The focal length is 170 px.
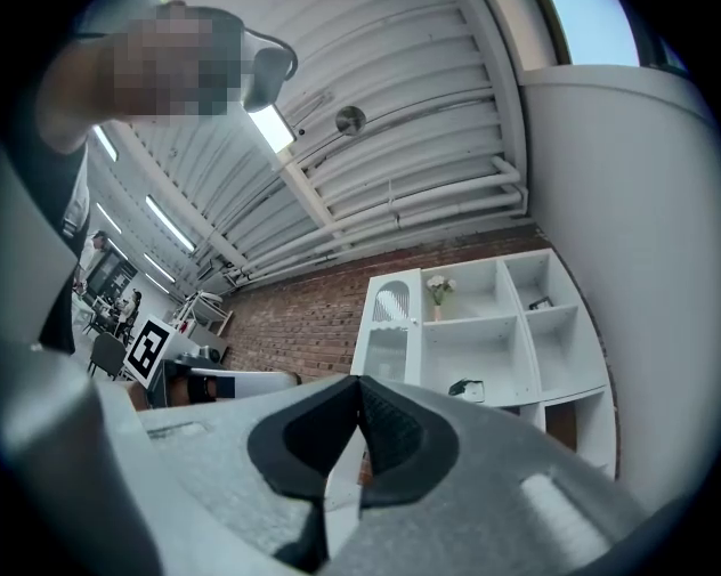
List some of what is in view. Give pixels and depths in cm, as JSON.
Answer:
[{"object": "shelf", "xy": [486, 329], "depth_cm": 67.1}]

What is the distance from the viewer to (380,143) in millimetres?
1293

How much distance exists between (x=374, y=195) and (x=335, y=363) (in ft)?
5.473

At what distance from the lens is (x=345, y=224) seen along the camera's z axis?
157.5 cm

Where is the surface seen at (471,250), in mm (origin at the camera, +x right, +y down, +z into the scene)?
(934, -315, 1285)

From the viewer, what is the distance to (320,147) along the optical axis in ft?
4.603

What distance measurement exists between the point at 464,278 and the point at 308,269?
194.3cm

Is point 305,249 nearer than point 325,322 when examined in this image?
No

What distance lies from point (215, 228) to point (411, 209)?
3.334 meters

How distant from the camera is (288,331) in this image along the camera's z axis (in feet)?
5.741

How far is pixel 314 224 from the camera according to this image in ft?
7.185

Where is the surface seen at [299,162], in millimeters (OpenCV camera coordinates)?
(-649, -1334, 1536)

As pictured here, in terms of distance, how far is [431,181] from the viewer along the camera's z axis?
1447 millimetres

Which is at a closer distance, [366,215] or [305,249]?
[366,215]

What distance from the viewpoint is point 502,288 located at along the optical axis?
721 mm

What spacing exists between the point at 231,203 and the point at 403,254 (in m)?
2.595

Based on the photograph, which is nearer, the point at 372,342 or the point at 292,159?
the point at 372,342

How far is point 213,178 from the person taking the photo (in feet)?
5.759
